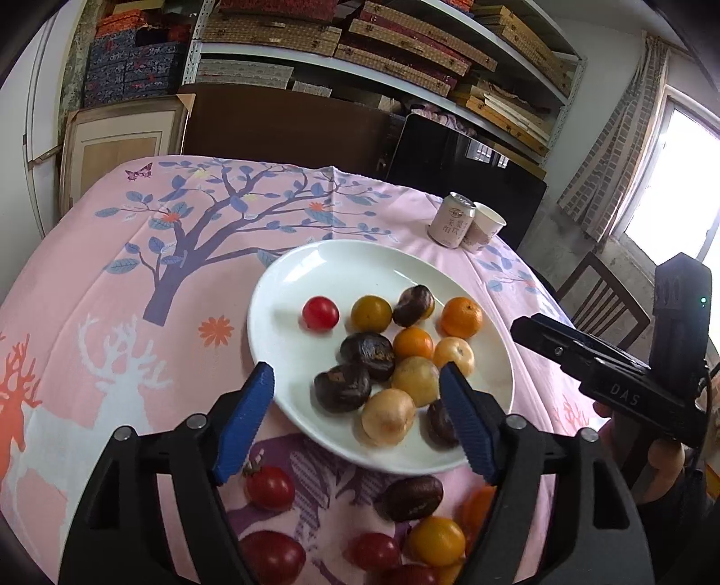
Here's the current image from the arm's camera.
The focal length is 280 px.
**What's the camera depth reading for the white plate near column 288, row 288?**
~25.2 cm.

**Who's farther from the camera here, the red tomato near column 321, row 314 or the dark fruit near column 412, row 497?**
The red tomato.

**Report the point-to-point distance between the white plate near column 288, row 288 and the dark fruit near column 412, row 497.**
~20.1 cm.

